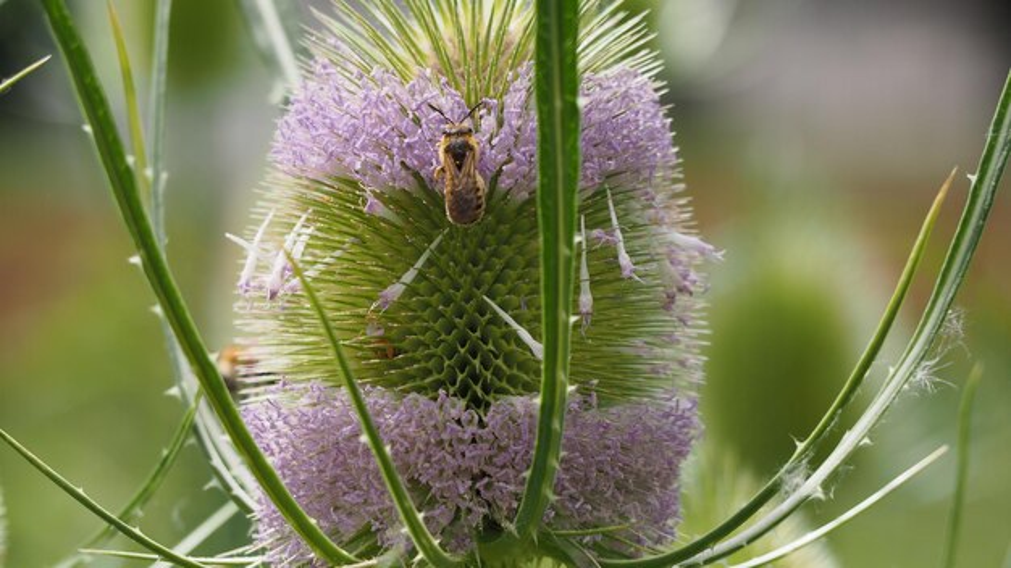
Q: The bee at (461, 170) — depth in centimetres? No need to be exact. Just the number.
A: 17
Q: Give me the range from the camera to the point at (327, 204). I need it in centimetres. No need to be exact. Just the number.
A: 19
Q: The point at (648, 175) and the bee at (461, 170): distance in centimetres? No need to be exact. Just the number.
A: 2
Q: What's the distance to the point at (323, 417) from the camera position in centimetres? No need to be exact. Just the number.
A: 18
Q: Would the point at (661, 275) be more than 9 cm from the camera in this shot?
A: yep
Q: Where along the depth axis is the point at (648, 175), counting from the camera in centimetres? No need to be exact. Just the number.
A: 18
